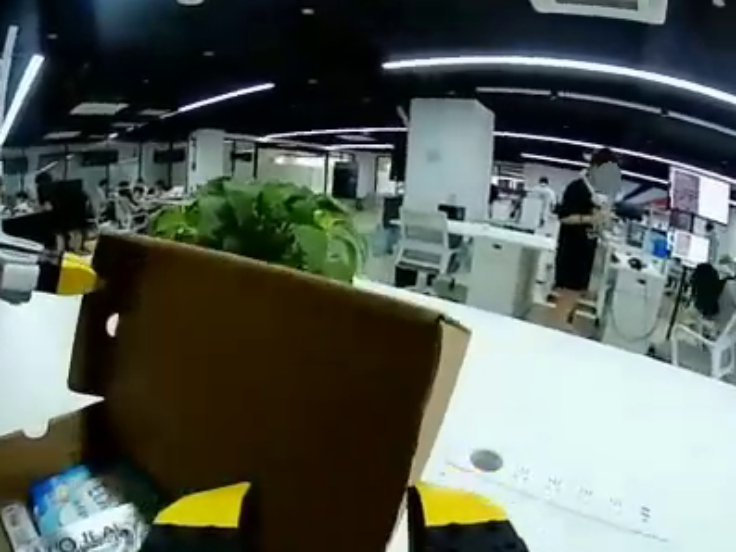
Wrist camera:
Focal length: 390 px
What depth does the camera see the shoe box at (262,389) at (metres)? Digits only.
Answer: 0.190
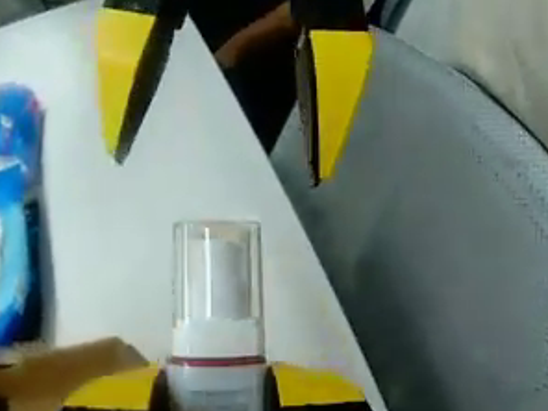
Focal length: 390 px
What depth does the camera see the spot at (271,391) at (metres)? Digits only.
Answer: 0.102
